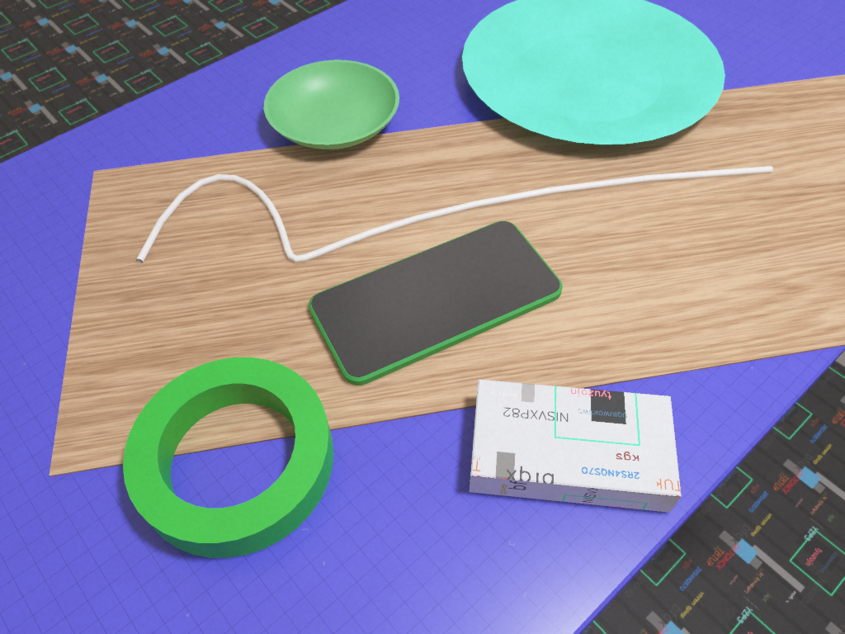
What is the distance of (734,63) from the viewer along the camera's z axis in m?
0.635

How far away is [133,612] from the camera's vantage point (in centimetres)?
36.5

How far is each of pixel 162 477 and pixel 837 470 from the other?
1271mm

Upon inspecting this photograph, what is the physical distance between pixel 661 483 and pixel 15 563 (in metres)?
0.349

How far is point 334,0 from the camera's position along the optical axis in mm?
2230

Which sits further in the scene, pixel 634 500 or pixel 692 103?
pixel 692 103

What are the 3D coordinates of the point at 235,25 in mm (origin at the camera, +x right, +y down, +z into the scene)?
(-571, -891, 2157)

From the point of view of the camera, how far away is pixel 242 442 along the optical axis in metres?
0.419

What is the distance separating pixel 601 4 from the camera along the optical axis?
66.4 cm

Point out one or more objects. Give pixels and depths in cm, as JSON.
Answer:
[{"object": "bowl", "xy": [332, 104], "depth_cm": 60.1}, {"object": "box", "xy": [574, 446], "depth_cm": 38.8}]

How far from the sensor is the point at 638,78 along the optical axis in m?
0.615

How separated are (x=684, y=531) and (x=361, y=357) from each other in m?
0.972

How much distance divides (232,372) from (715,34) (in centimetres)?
54.5

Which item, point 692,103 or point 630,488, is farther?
point 692,103

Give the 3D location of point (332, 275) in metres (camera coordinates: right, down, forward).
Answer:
(-0.063, -0.029, 0.494)

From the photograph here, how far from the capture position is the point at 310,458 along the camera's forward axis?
386mm

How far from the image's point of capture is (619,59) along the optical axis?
631 millimetres

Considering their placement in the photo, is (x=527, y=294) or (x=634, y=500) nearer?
(x=634, y=500)
